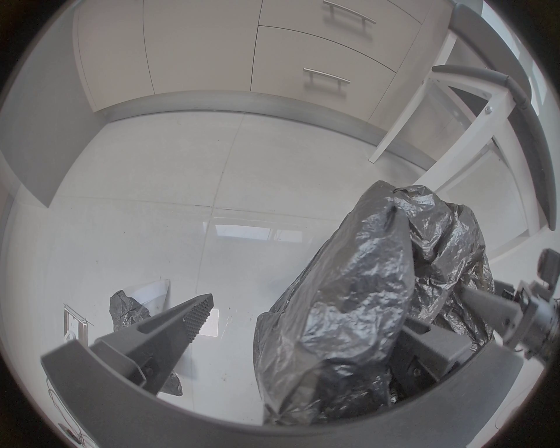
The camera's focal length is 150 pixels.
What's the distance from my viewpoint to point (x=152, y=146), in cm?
Roughly 37.1 centimeters.
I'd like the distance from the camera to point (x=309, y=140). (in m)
It's 0.507 meters away.
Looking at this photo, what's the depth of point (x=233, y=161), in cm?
Roughly 39.3 centimeters.
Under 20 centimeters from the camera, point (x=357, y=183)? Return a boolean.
False
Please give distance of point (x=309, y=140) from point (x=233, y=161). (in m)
Just about 0.296 meters.
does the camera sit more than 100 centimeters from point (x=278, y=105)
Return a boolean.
False
